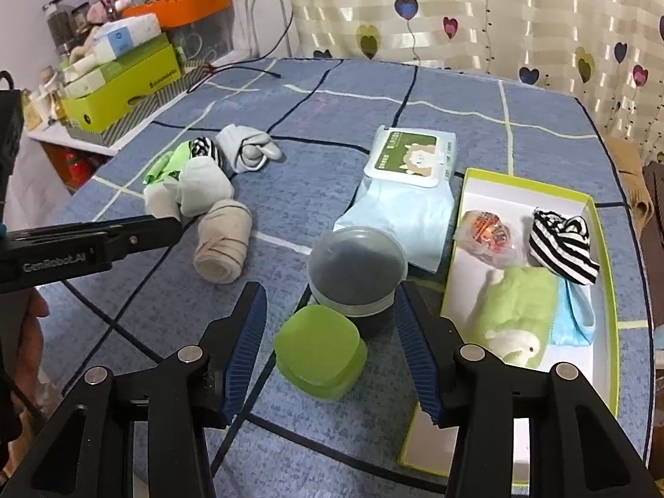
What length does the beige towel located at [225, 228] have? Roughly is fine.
roughly 81 mm
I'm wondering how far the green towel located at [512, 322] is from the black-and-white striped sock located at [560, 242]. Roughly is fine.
roughly 88 mm
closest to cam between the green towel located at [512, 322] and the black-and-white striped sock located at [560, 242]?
the green towel
